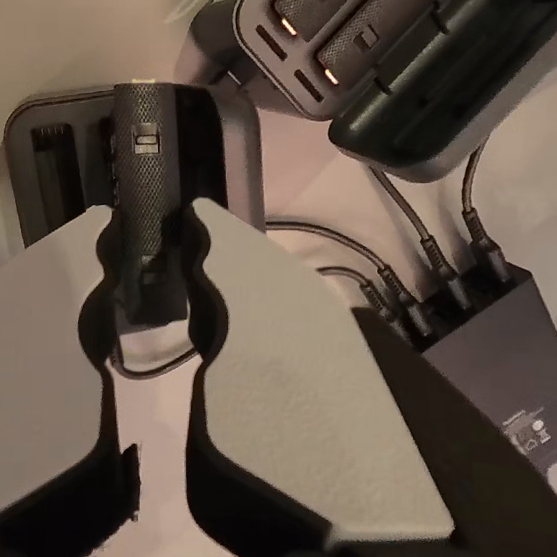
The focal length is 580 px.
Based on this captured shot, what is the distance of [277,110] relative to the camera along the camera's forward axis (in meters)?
0.21

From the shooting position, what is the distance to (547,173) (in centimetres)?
28.6

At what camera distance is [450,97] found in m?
0.18

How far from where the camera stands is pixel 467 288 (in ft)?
0.92

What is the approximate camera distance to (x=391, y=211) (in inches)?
10.36

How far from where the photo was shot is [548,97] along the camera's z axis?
0.27 m

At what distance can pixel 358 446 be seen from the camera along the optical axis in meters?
0.08

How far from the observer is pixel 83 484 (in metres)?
0.07
